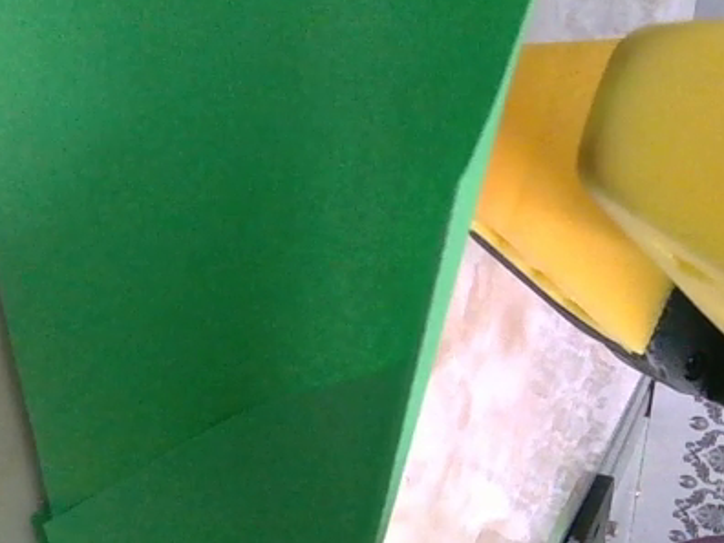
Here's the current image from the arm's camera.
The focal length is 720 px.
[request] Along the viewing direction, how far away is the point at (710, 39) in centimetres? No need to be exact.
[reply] approx. 6 centimeters
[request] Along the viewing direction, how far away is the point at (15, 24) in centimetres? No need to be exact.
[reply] approx. 6 centimeters
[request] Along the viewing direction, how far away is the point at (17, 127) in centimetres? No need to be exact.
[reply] approx. 6 centimeters
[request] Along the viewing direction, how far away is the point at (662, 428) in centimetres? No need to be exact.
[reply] approx. 63 centimeters
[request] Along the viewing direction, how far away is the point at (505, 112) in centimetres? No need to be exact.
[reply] approx. 11 centimeters
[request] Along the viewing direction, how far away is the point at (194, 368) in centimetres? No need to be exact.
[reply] approx. 8 centimeters
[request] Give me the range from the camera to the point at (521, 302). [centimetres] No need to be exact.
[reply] approx. 23 centimeters
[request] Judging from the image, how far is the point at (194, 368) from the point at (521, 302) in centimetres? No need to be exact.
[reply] approx. 16 centimeters
